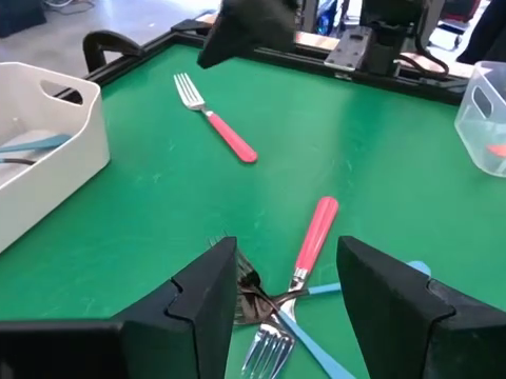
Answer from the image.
The sideways correction needed to align the end effector with the pink handle at [315, 237] is 1.6 inches right.
The remaining forward travel before the fingers are even with the pink handle at [315, 237] is 6.8 inches.
